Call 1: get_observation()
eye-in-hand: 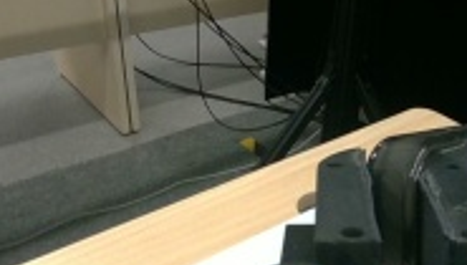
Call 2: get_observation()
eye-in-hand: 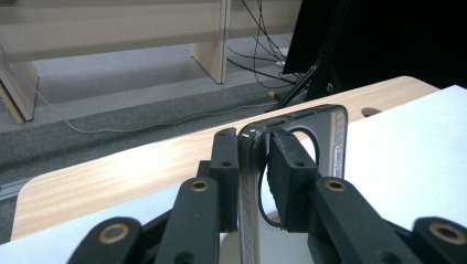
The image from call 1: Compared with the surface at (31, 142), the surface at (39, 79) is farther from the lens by thirty-seven centimetres.
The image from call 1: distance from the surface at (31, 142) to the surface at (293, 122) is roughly eighty-four centimetres
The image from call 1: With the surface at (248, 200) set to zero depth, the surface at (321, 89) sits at one hundred five centimetres.
